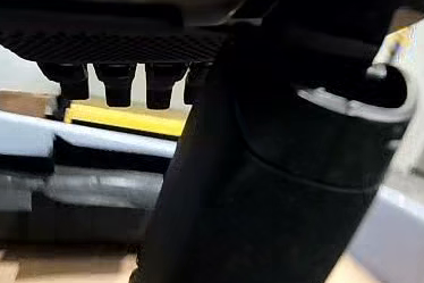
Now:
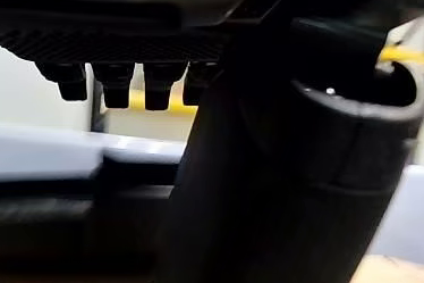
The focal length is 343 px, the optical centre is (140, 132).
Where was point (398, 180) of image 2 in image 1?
on the gripper
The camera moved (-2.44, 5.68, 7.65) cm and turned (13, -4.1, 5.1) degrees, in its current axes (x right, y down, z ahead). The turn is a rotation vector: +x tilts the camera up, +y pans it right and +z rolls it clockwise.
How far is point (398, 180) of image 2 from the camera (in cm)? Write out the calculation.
Match in image 1: it moves with the camera, so can't triangulate
Depth by eye ≈ 6.1 cm
